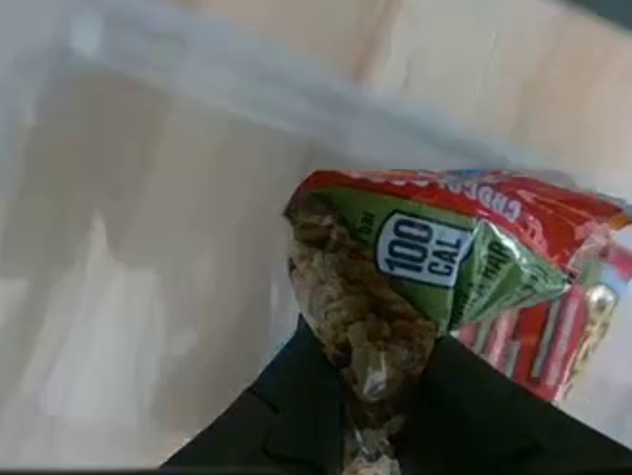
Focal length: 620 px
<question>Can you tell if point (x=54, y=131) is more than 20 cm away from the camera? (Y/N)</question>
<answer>N</answer>
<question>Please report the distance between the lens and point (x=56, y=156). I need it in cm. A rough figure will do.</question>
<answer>Somewhere near 14 cm.</answer>
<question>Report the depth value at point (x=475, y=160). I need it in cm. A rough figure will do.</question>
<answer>Estimated at 17 cm.</answer>
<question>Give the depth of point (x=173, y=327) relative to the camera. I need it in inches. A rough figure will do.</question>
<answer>About 6 in.</answer>
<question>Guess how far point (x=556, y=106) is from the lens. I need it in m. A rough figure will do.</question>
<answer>I'd say 0.17 m.</answer>
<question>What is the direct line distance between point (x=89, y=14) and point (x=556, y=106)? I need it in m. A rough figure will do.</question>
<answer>I'd say 0.12 m.</answer>
